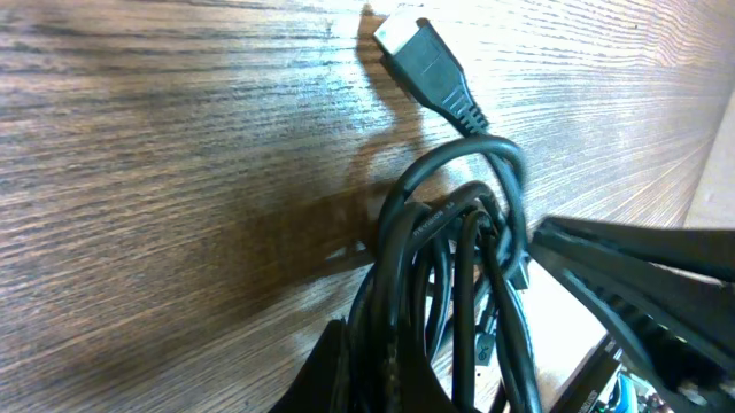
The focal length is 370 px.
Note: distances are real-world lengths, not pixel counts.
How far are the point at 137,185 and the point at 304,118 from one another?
0.133 ft

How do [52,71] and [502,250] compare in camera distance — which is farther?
[502,250]

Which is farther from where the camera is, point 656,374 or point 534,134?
point 534,134

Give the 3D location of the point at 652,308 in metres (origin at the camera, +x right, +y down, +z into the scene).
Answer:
(0.074, 0.026, 0.096)

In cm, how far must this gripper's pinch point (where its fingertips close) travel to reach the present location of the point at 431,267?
3.3

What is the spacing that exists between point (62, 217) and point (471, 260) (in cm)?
9.4

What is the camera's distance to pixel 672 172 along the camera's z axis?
18.26 inches

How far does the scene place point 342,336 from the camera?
0.271 feet

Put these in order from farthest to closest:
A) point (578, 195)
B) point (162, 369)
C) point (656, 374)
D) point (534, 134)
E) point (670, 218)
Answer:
point (670, 218), point (578, 195), point (534, 134), point (656, 374), point (162, 369)

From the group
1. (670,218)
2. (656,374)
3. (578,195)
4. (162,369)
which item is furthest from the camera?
(670,218)

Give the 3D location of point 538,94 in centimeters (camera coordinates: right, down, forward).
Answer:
(7.9, -5.3, 17.2)

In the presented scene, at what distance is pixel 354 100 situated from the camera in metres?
0.103

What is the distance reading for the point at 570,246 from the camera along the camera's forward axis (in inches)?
4.44

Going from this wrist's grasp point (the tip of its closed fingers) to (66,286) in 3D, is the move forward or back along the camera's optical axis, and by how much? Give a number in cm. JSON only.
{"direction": "back", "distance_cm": 2.5}

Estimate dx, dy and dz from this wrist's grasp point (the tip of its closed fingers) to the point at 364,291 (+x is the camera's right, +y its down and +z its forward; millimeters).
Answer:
(0, -10, 9)

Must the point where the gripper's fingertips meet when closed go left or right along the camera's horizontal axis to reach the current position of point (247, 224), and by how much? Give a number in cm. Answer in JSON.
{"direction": "left", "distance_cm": 2.9}

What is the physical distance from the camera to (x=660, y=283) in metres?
0.094

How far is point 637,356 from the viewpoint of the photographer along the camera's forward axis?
0.117m

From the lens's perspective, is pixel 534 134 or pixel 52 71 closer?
pixel 52 71

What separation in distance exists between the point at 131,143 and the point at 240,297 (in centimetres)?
4.6

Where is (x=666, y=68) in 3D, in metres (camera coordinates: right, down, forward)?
(0.249, -0.117, 0.307)

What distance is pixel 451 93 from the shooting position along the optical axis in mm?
107

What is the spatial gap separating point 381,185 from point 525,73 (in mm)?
89

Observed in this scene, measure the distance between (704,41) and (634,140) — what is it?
174 mm

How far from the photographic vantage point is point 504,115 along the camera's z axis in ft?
0.517

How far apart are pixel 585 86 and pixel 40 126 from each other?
23.3 cm

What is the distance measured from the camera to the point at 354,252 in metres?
0.120
